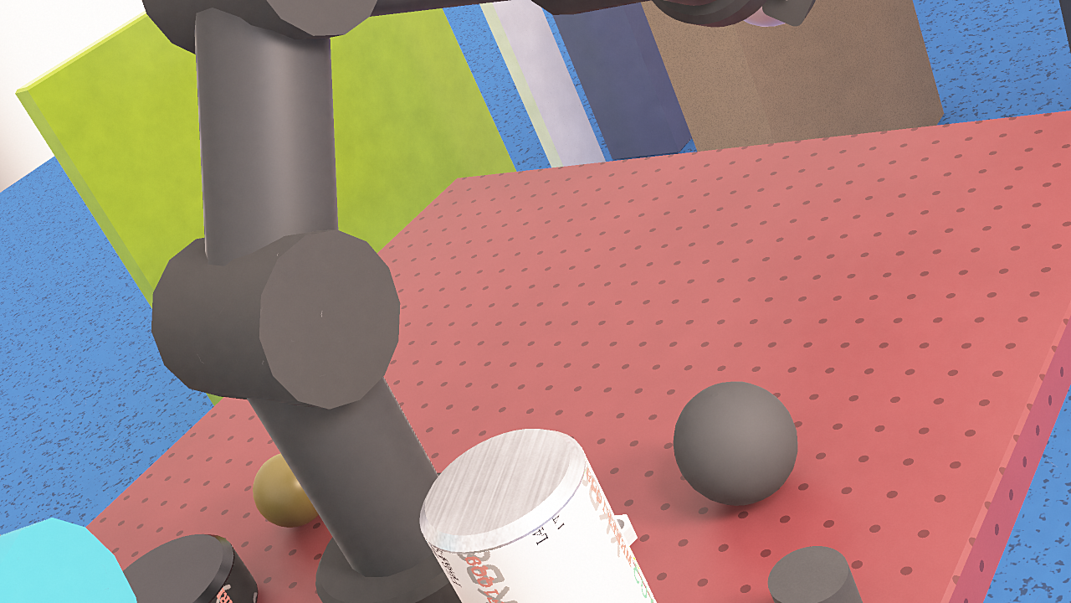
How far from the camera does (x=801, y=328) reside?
0.696m

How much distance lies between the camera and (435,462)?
731mm

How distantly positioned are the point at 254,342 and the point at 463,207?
55.1 cm

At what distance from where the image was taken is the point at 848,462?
0.586 metres

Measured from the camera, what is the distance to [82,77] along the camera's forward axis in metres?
1.869

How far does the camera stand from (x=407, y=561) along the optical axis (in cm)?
59.0

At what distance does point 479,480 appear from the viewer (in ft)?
1.537

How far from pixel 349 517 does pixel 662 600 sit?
14.6 centimetres

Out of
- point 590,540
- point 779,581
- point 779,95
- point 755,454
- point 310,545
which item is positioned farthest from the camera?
point 779,95

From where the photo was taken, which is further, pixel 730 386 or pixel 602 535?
pixel 730 386

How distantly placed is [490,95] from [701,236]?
2765 mm

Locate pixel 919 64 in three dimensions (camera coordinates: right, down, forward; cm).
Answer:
(68.1, -42.0, 224.8)

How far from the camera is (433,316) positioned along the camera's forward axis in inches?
35.26

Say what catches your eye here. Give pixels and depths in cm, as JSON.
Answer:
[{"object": "ball", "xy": [735, 443], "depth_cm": 55.7}]

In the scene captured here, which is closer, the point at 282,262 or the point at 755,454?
the point at 282,262

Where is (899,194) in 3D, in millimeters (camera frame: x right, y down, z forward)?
(223, -65, 778)

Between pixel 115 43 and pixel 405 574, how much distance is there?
1.530 metres

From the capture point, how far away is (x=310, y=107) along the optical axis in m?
0.538
